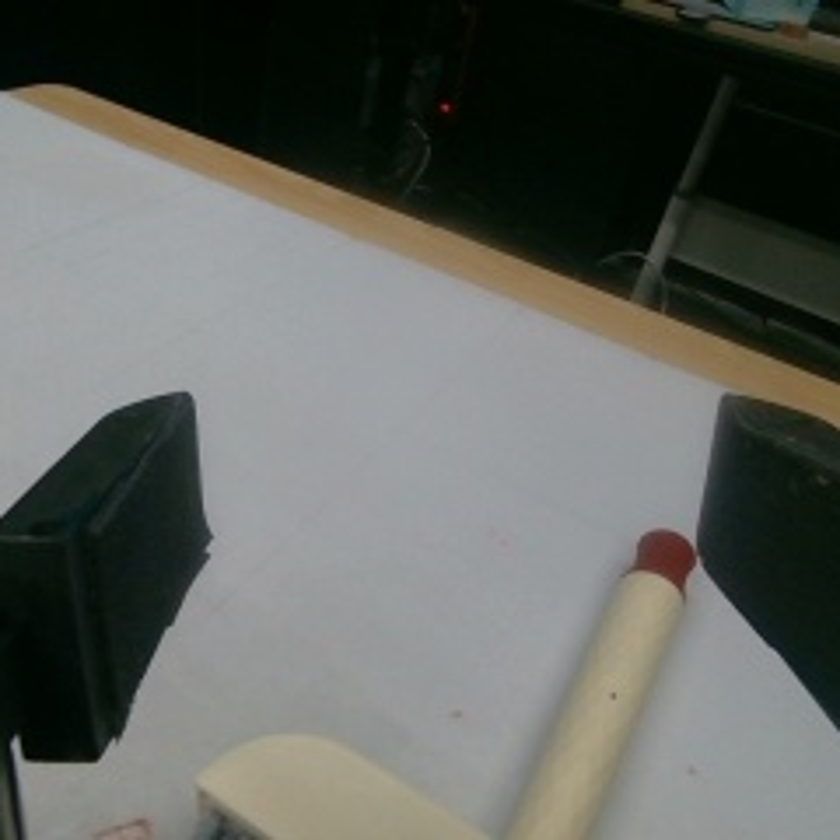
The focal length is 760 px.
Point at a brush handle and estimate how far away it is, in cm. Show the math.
Location: (607, 694)
Endpoints: (577, 679), (638, 706)
Size in the image = sqrt((638 - 577)**2 + (706 - 679)**2) = 67 px
True size ~ 1.9 cm
Depth = focal length * true size / size in the image = 760 * 1.9 / 67 = 21.6 cm
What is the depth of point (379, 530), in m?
0.293
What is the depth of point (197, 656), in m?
0.238
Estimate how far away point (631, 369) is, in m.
0.413
